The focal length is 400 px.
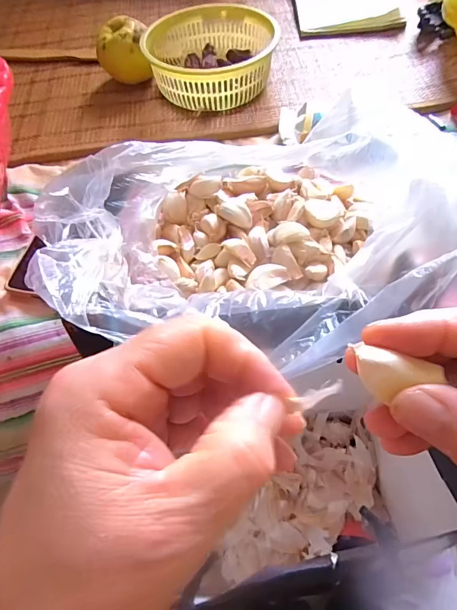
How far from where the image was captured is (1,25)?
0.60 m

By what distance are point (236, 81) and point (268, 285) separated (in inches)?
10.85

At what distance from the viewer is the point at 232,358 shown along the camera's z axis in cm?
13.4

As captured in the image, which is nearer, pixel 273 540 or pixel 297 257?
pixel 273 540

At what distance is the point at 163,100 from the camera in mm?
473

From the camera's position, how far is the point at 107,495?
107 mm

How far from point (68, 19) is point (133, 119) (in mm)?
305

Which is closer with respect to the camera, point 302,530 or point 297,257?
point 302,530

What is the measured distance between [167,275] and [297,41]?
40.9cm

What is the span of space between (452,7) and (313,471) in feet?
1.66

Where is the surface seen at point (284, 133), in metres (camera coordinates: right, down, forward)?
(0.058, -0.178, 0.409)

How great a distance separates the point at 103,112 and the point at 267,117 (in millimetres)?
196

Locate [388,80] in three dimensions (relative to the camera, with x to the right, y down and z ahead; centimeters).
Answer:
(18.7, -26.1, 46.0)

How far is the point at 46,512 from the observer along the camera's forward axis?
0.351 ft

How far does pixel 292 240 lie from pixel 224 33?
33.5cm

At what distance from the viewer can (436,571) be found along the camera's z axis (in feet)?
1.02

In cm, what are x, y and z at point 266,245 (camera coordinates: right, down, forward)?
(3.2, -5.0, 32.8)

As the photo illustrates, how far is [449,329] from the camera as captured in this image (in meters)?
0.13

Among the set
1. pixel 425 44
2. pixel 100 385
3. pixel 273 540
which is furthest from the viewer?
pixel 425 44

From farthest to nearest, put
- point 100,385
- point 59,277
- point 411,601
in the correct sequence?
1. point 411,601
2. point 59,277
3. point 100,385

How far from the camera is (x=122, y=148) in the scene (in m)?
0.27

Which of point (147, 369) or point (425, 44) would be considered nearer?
point (147, 369)

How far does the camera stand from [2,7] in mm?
629
